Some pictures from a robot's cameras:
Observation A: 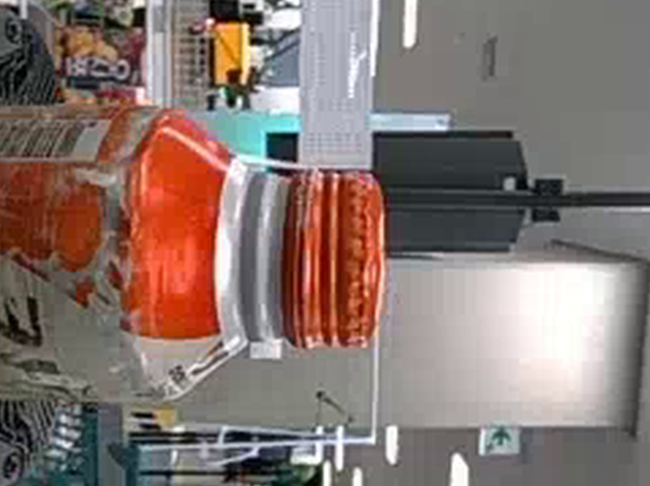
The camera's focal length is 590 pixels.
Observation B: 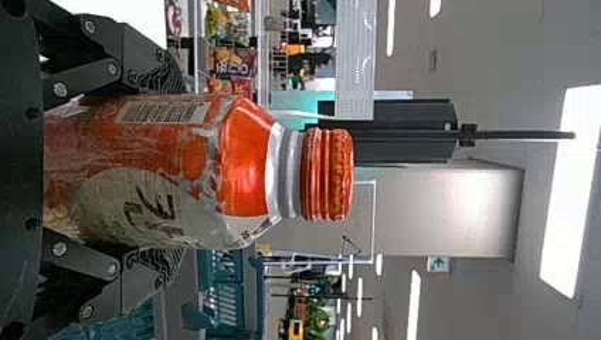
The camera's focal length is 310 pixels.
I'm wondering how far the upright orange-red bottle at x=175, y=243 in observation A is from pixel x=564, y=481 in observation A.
3.45m

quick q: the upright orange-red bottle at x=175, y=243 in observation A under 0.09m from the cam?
no

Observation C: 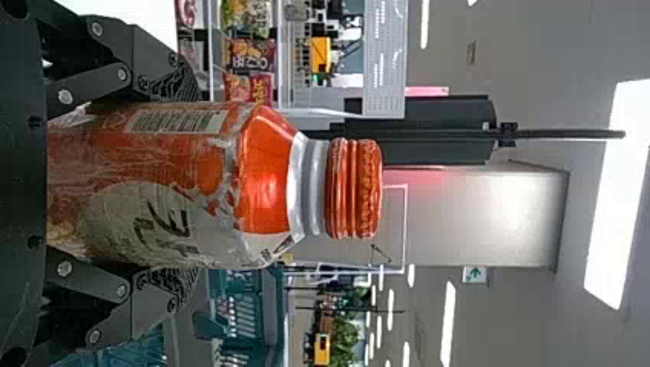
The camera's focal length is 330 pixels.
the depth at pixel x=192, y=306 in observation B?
0.32m

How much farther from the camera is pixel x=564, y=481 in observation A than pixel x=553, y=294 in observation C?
0.68m

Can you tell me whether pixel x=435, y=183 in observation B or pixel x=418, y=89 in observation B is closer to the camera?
pixel x=435, y=183 in observation B

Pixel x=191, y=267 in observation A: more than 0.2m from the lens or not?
no

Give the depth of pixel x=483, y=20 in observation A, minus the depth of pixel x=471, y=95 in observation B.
1.32m

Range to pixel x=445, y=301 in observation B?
3.51m

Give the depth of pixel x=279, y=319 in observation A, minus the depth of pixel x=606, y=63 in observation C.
-1.92m

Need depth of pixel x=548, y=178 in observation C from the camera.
2.27m

